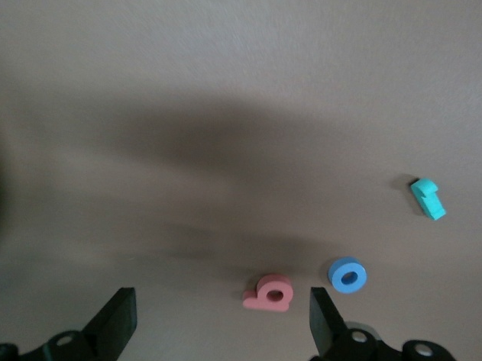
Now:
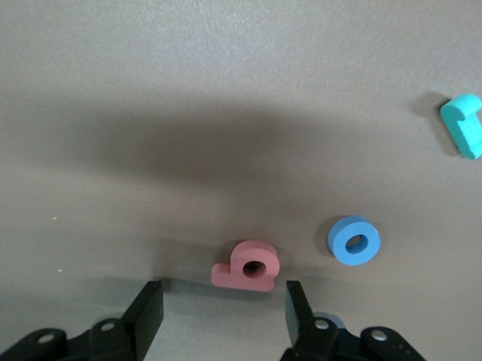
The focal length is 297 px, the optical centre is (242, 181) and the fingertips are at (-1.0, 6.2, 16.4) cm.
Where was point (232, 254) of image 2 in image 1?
[258, 284]
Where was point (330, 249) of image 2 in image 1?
[330, 281]
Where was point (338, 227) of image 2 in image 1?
[336, 265]
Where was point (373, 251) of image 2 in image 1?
[361, 283]
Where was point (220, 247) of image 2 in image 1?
[249, 278]
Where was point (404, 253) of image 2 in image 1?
[384, 285]
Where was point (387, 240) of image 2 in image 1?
[372, 276]
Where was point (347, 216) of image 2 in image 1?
[343, 257]
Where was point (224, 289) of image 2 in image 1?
[253, 311]
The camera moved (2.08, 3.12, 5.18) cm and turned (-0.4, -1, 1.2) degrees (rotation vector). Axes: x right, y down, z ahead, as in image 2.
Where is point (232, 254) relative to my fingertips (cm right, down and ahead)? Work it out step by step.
Same point in image 1: (258, 284)
Lens distortion: small
Corrected for the turn = (258, 284) rotated by (0.4, 1, -1.2) degrees = (265, 281)
Shift in x = 265 − 232 = 33 px
Pixels from centre = 265 − 242 = 23 px
Depth = (focal length × move right − pixels from centre × move ahead) / shift = (297 × 2.08 − 23 × 5.18) / 33 = (617.76 − 119.14) / 33 = 498.62 / 33 = 15.1 cm
Right of the camera = (x − centre x) × depth / focal length = (232 − 242) × 15.1 / 297 = -0.5 cm
Down from the camera = (y − centre y) × depth / focal length = (254 − 181) × 15.1 / 297 = 3.7 cm
From the fingertips = (right, down, depth) − fingertips = (-0.5, 3.7, 15.1) − (-1.0, 6.2, 16.4) = (0.5, -2.5, -1.3) cm
Between the fingers? no
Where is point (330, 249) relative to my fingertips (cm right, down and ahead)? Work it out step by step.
Same point in image 1: (330, 281)
Lens distortion: small
Corrected for the turn = (330, 281) rotated by (0.4, 1, -1.2) degrees = (338, 277)
Shift in y = 277 − 249 = 28 px
Pixels from centre = 277 − 181 = 96 px
Depth = (focal length × move down − pixels from centre × move ahead) / shift = (297 × 3.12 − 96 × 5.18) / 28 = (926.64 − 497.28) / 28 = 429.36 / 28 = 15.3 cm
Right of the camera = (x − centre x) × depth / focal length = (330 − 242) × 15.3 / 297 = 4.5 cm
Down from the camera = (y − centre y) × depth / focal length = (249 − 181) × 15.3 / 297 = 3.5 cm
From the fingertips = (right, down, depth) − fingertips = (4.5, 3.5, 15.3) − (-1.0, 6.2, 16.4) = (5.5, -2.7, -1.1) cm
Between the fingers? no
